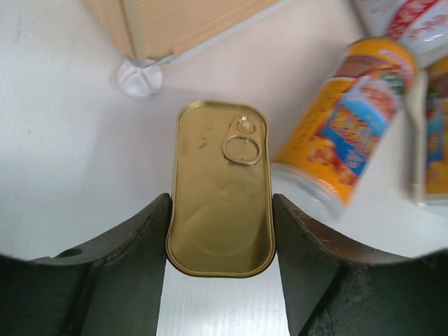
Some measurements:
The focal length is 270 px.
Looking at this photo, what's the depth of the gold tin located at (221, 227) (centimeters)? Around 13.6 cm.
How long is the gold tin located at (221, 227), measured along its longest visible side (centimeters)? Around 9.3 cm.
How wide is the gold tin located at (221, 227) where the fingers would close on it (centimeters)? Around 5.1 cm.
